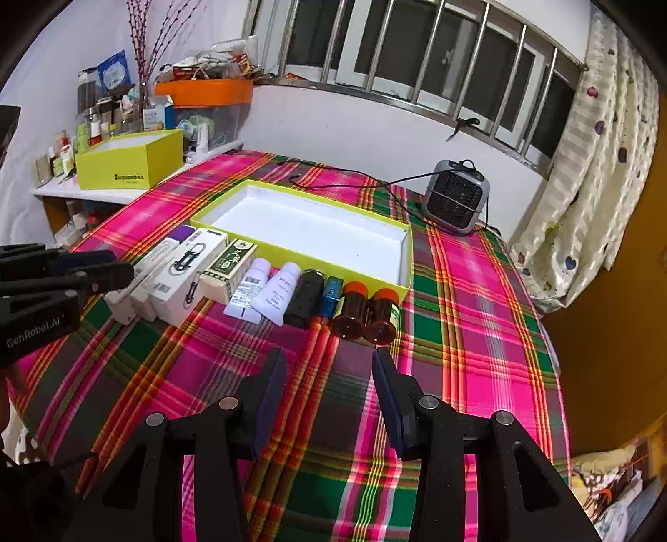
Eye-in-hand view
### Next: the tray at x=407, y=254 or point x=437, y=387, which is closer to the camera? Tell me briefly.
Looks like point x=437, y=387.

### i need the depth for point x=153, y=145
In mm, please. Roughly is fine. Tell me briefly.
The camera is 355 mm from point x=153, y=145.

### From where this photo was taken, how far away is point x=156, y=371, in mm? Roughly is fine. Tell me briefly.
Estimated at 179 mm.

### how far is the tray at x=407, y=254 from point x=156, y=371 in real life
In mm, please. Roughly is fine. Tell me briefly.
Approximately 321 mm.

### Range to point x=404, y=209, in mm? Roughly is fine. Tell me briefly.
I'd estimate 504 mm.

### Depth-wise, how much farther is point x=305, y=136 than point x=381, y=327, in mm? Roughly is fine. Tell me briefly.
Around 488 mm, I think.

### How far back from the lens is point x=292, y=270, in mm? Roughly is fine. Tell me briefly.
Point x=292, y=270 sits about 270 mm away.

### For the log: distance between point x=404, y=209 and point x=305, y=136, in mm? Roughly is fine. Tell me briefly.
It comes to 452 mm.

